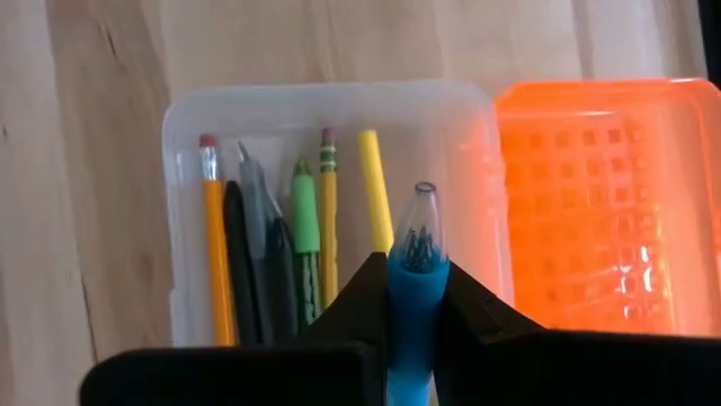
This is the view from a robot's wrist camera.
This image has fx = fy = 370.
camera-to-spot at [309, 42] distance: 18 centimeters
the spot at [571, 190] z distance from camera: 20 centimeters
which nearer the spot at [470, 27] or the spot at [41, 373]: the spot at [41, 373]
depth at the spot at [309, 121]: 18 centimeters
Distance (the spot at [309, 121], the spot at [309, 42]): 4 centimeters
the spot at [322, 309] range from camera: 16 centimeters
